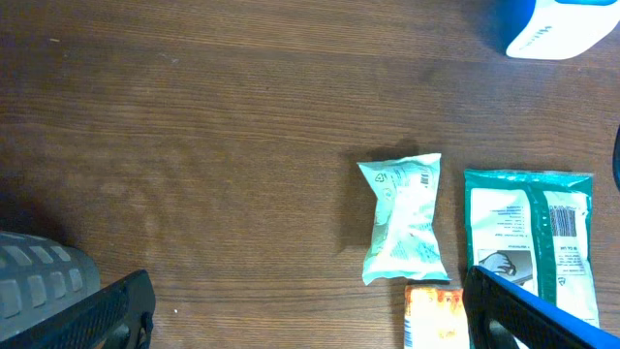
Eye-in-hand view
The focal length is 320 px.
How far should the end effector advance along its axis to be level with the barcode strip at (563, 213)?
Options: 0.32 m | 0.20 m | 0.13 m | 0.51 m
-> 0.20 m
I need to know whether the packet at (403, 179) is less than 0.1 m from the hand's fingertips.
Options: No | Yes
-> No
In the left-right direction, how far is the barcode strip at (563, 213) from the fingers?
Options: 0.26 m right | 0.26 m left
-> 0.26 m right
